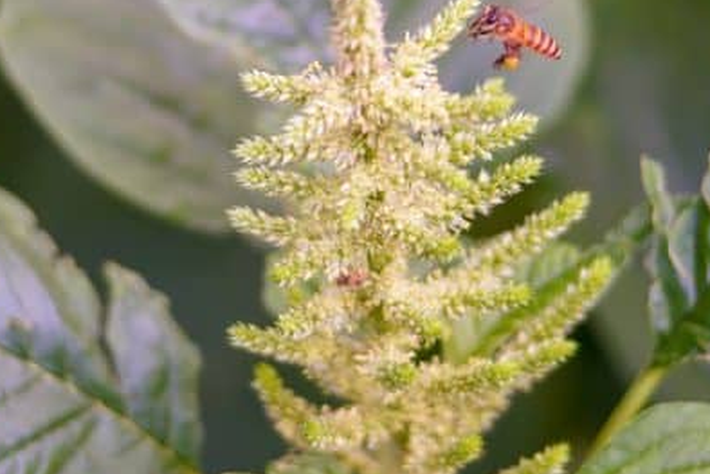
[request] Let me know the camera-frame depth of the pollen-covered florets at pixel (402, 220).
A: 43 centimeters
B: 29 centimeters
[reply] B: 29 centimeters
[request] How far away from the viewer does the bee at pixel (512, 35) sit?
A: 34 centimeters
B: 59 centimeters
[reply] A: 34 centimeters
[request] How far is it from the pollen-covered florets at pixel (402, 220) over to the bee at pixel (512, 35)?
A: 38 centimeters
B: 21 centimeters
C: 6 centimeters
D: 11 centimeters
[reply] C: 6 centimeters
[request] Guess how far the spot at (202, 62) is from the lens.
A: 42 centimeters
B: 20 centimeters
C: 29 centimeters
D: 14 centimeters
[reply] A: 42 centimeters
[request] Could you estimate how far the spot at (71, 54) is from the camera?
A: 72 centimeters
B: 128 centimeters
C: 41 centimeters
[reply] C: 41 centimeters
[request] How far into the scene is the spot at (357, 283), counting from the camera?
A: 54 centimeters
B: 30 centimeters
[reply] B: 30 centimeters
